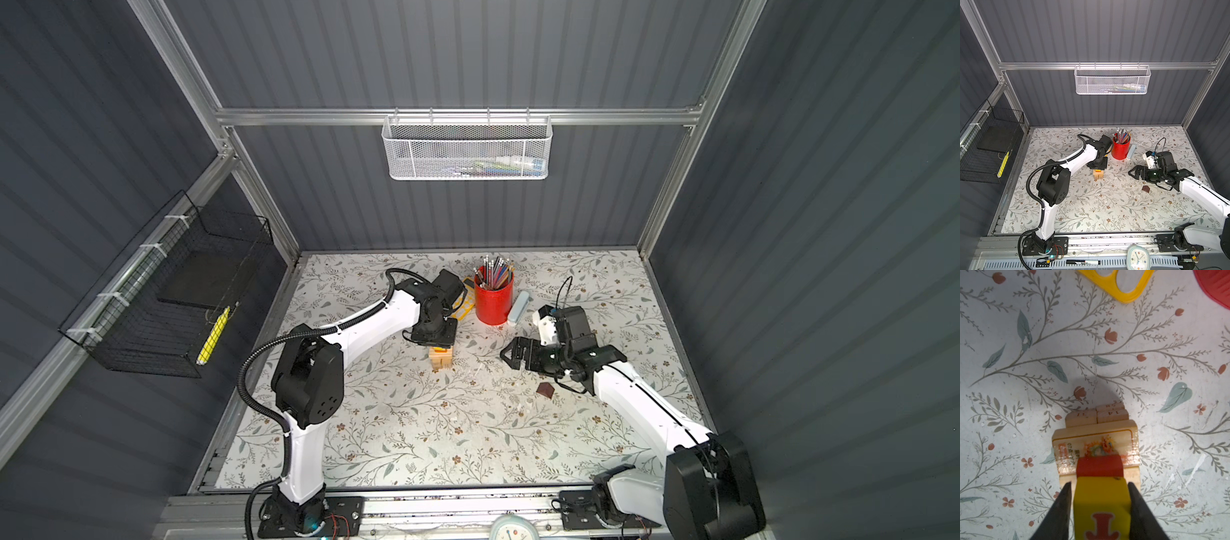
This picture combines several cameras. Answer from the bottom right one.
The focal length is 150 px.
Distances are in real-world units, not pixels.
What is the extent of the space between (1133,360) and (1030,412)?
0.349 feet

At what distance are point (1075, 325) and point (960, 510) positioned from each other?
0.743ft

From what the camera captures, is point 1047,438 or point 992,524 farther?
point 992,524

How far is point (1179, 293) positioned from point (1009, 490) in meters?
0.240

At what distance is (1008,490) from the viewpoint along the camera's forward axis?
6.63 inches

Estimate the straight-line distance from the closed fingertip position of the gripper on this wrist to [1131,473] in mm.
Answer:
30

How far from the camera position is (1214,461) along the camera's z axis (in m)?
0.155

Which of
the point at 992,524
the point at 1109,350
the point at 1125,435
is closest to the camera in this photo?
the point at 1125,435

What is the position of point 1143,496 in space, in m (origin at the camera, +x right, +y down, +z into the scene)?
(0.054, 0.095, 0.167)

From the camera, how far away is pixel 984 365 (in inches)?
5.39

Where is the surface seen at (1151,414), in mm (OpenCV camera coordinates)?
(54, 9, 145)

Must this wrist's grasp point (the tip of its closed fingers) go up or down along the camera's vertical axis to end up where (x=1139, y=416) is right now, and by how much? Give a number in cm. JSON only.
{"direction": "up", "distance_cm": 4.1}

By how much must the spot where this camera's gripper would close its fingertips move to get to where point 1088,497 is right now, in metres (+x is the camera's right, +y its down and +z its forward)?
(-0.005, -0.008, -0.019)

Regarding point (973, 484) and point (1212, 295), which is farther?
point (973, 484)

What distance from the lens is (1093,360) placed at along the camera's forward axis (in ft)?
0.440

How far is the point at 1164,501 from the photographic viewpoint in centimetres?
16.8

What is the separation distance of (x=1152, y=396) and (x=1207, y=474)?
0.340 feet

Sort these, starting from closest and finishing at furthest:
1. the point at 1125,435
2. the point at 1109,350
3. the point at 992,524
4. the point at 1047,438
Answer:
1. the point at 1125,435
2. the point at 1109,350
3. the point at 1047,438
4. the point at 992,524

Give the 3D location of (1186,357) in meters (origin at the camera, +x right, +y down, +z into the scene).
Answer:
(0.081, -0.039, 0.132)

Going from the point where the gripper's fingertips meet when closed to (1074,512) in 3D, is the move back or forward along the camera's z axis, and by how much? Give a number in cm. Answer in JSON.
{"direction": "back", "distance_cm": 1.8}

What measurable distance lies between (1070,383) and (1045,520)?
9.8 cm

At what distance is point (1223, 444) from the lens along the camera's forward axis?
0.151m

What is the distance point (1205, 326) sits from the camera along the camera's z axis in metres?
0.126

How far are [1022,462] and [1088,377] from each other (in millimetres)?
107

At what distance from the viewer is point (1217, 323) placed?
0.410ft

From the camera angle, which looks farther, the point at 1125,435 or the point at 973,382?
the point at 973,382

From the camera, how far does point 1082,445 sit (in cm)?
10.6
